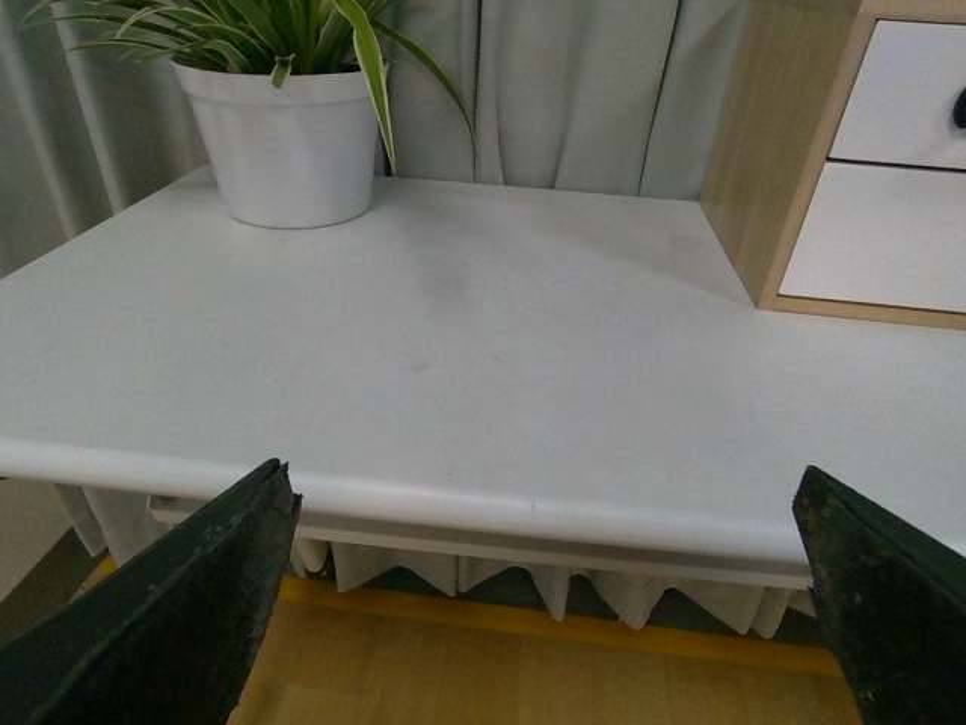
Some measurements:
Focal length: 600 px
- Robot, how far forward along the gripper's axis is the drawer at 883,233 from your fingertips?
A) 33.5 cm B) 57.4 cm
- A)
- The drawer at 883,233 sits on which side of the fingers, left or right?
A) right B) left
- A)
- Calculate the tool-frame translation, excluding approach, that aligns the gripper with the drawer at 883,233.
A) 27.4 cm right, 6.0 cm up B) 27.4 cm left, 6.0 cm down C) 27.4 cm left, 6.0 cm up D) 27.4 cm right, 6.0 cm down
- D)
